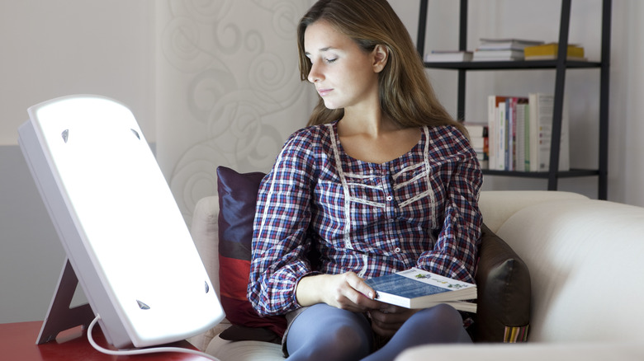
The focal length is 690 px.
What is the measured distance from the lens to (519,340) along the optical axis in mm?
1386

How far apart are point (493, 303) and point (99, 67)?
1.63 m

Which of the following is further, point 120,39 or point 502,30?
point 502,30

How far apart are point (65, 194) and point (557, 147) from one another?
196 cm

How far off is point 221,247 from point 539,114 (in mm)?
1548

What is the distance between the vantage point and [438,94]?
10.6 ft

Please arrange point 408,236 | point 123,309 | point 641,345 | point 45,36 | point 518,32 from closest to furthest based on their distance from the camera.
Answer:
point 641,345
point 123,309
point 408,236
point 45,36
point 518,32

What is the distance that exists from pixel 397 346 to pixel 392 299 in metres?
0.08

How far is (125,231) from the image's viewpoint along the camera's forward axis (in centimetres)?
114

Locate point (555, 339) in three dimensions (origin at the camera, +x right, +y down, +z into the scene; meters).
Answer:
(0.45, 0.31, 1.33)

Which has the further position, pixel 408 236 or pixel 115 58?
pixel 115 58

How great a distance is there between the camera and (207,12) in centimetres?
260

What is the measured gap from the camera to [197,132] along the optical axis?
2.61 metres

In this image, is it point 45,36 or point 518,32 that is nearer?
point 45,36

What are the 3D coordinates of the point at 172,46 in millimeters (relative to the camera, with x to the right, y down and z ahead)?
(-546, -489, 2512)

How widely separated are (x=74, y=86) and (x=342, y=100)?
1140 mm

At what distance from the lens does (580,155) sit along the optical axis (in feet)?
9.36

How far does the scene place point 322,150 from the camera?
1597 mm

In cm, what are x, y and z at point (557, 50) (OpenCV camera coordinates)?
(88, -49, 259)

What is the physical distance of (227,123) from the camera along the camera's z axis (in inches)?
105

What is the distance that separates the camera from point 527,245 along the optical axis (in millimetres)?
1579

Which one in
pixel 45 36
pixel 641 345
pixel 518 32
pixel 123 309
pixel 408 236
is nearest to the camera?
pixel 641 345

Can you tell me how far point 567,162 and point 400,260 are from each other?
1465 mm
